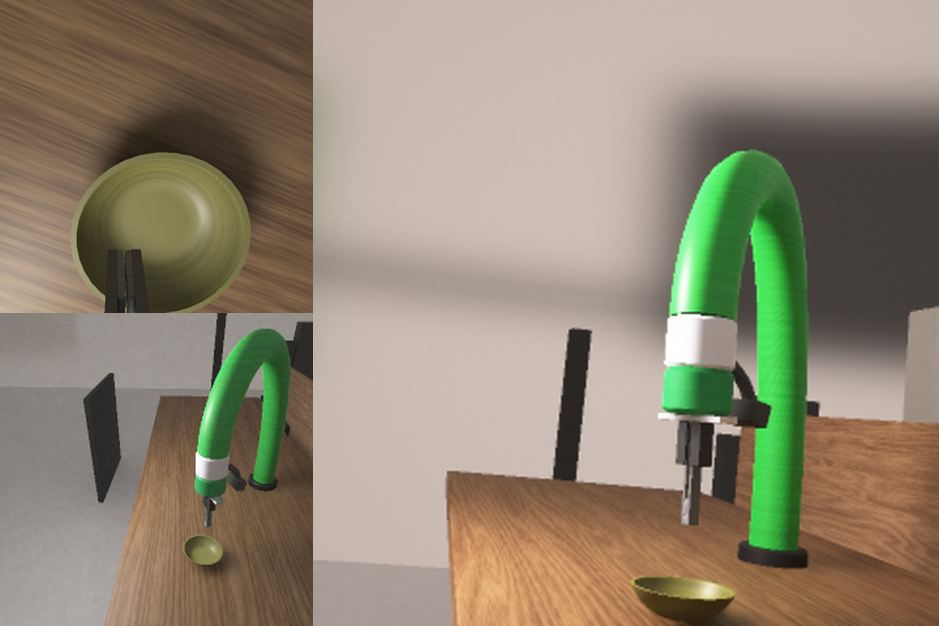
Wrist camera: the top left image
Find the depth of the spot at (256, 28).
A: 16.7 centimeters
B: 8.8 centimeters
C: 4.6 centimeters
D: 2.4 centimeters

A

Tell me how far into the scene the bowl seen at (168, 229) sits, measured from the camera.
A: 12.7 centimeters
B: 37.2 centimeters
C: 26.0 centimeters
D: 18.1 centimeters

D

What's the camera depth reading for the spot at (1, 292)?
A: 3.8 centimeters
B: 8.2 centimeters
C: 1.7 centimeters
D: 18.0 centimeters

D

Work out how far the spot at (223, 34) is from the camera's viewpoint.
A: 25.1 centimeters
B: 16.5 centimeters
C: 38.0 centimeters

B

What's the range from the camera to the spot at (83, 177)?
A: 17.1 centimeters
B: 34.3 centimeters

A

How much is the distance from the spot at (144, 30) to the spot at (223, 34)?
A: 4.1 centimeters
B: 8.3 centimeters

A

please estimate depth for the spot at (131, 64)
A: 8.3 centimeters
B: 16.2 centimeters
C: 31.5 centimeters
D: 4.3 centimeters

B

